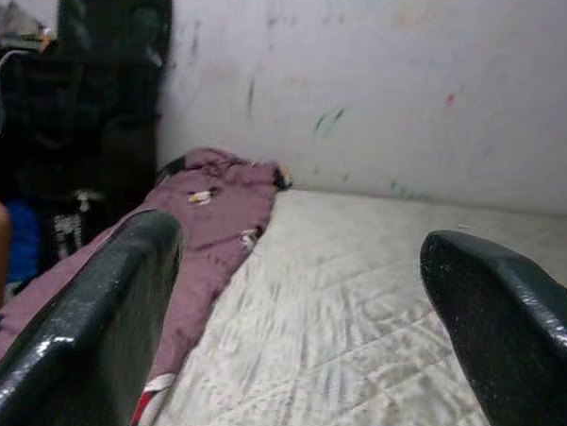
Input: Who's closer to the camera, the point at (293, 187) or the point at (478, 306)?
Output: That's the point at (478, 306).
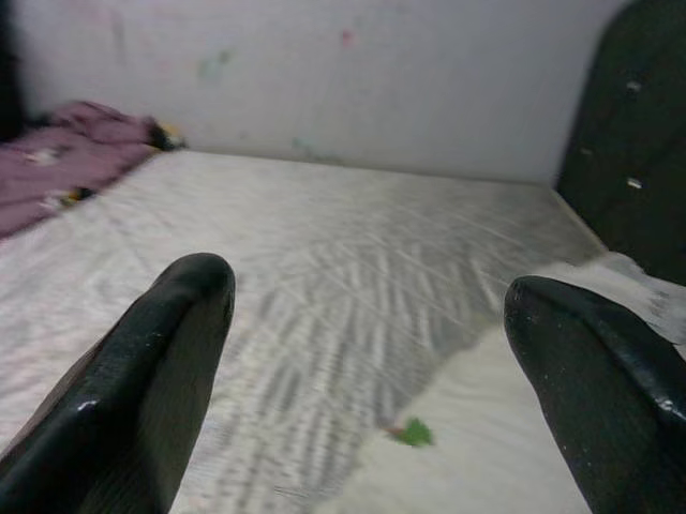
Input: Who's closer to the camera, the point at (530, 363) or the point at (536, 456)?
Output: That's the point at (530, 363).
